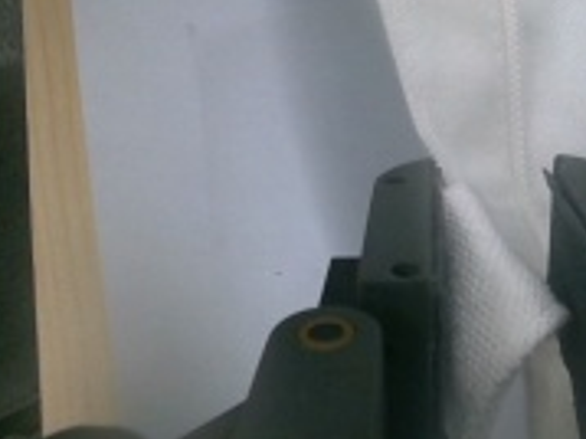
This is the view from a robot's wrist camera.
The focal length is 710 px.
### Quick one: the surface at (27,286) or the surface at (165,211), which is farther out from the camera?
The surface at (27,286).

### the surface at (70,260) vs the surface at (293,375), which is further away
The surface at (70,260).

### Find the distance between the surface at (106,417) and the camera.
179 millimetres.

